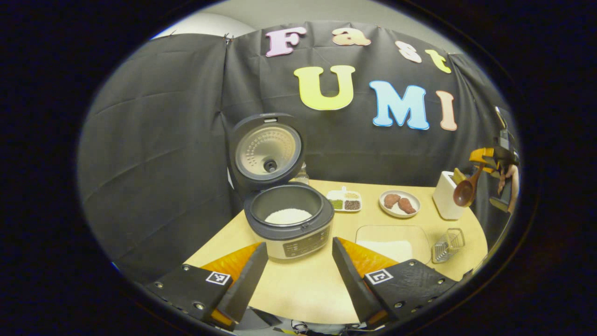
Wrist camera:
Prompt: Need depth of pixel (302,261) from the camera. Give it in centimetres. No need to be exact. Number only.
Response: 37

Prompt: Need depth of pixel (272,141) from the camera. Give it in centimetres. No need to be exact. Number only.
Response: 37

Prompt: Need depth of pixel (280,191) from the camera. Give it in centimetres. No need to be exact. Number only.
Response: 45

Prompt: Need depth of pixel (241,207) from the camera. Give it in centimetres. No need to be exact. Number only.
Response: 109

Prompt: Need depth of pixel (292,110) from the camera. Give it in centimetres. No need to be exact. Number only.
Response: 77

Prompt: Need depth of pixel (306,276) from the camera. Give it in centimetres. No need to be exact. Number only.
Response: 32

